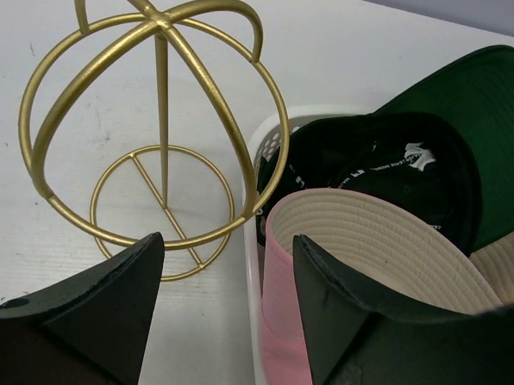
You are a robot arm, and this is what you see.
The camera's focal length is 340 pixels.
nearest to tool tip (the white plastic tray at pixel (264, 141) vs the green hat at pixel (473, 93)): The white plastic tray.
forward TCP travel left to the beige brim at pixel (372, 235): 78 millimetres.
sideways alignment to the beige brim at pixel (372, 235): 114 millimetres to the right.
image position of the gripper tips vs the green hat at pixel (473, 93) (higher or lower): Lower.
